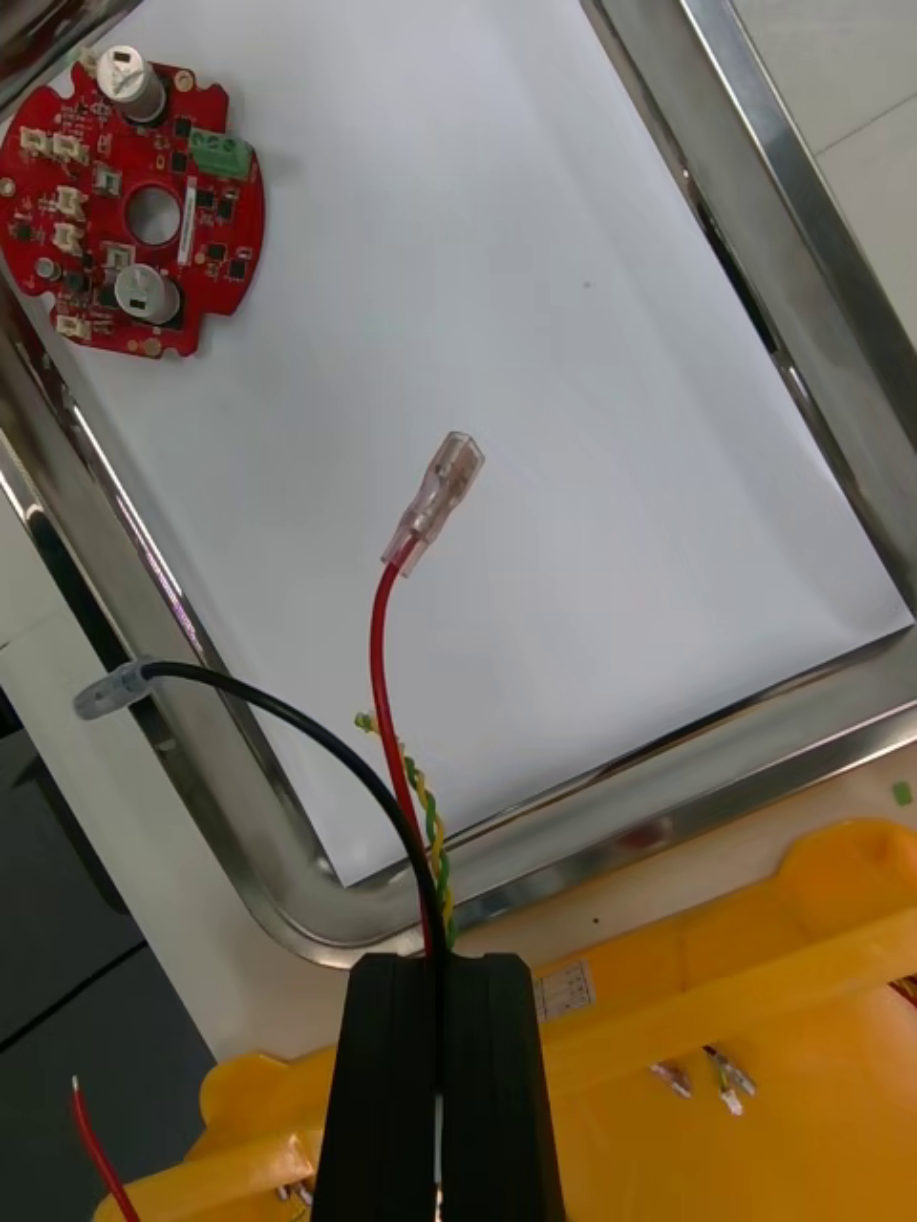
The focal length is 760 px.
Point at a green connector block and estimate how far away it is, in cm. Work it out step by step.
Position in the image: (218, 155)
Edge pixels: (188, 148), (250, 162)
Span in the image = √((250 − 188)² + (162 − 148)²) = 64 px
Actual span ≈ 1.9 cm
Depth = focal length × actual span / span in the image = 760 × 1.9 / 64 = 22.6 cm
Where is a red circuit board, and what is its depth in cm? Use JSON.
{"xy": [218, 243], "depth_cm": 24.9}
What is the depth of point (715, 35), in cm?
19.1
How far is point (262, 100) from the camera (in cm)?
24.3
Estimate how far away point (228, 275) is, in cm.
25.1
